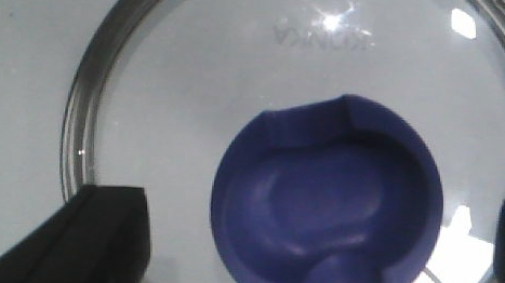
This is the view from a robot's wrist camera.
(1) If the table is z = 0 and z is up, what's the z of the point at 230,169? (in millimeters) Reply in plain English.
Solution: It's 56 mm up.
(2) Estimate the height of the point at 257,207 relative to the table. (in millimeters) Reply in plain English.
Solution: It's 54 mm up.
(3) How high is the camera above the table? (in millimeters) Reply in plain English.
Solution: It's 193 mm up.
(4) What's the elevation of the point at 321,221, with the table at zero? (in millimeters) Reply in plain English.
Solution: It's 50 mm up.
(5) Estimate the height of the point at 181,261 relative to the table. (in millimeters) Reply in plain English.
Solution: Its height is 0 mm.
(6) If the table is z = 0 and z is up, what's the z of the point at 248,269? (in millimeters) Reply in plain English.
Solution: It's 60 mm up.
